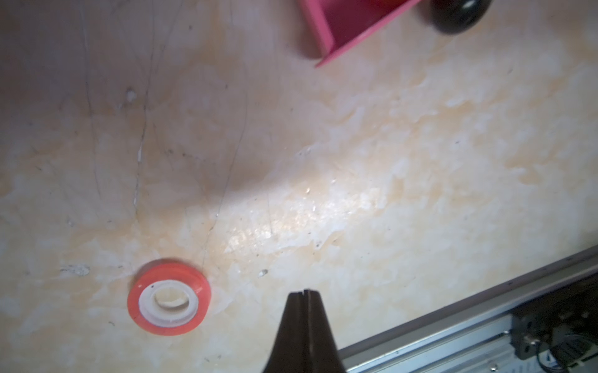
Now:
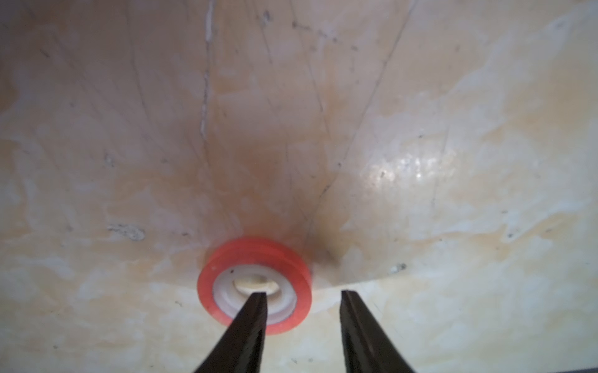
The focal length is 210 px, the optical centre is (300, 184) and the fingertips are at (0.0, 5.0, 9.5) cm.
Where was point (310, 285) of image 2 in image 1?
[209, 292]
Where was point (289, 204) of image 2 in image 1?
[190, 240]
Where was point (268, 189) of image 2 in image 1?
[176, 232]
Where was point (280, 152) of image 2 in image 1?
[182, 211]
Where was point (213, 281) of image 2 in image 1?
[139, 296]
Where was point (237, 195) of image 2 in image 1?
[156, 238]
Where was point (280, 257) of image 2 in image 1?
[186, 274]
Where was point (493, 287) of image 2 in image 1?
[321, 278]
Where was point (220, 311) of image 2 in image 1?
[144, 319]
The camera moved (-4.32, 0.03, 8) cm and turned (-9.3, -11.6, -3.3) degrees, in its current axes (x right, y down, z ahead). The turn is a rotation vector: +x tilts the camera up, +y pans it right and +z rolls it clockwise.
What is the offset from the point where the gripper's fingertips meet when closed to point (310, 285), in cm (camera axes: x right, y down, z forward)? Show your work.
Same point in image 1: (209, 292)
Lens distortion: small
With the camera's turn undone = (209, 292) rotated by (9.3, 11.6, 3.3) degrees = (256, 243)
Parallax in x = 256 - 310 = -54 px
Pixels from centre = 256 - 300 = -44 px
Depth = (focal length * move right - pixels from centre * move ahead) / parallax = (210 * (-4.32) - (-44) * 8) / (-54) = (-907.2 - (-352)) / (-54) = -555.2 / (-54) = 10.3 cm
Right of the camera ~ 0.5 cm
Down from the camera ~ 4.7 cm
Offset = (right, down, depth) - fingertips = (0.5, 4.7, 10.3) - (0.0, 5.0, 9.5) = (0.5, -0.3, 0.8) cm
Would closing now pinch that exact spot? maybe
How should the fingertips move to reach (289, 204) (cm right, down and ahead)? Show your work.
Same point in image 1: (190, 240)
Lens distortion: small
With the camera's turn undone = (190, 240) rotated by (9.3, 11.6, 3.3) degrees = (240, 197)
Parallax in x = 240 - 289 = -49 px
Pixels from centre = 240 - 300 = -60 px
Depth = (focal length * move right - pixels from centre * move ahead) / parallax = (210 * (-4.32) - (-60) * 8) / (-49) = (-907.2 - (-480)) / (-49) = -427.2 / (-49) = 8.7 cm
Right of the camera = (x - centre x) * depth / focal length = (289 - 300) * 8.7 / 210 = -0.5 cm
Down from the camera = (y - centre y) * depth / focal length = (204 - 184) * 8.7 / 210 = 0.8 cm
Offset = (right, down, depth) - fingertips = (-0.5, 0.8, 8.7) - (0.0, 5.0, 9.5) = (-0.5, -4.2, -0.8) cm
Would closing now pinch that exact spot? no
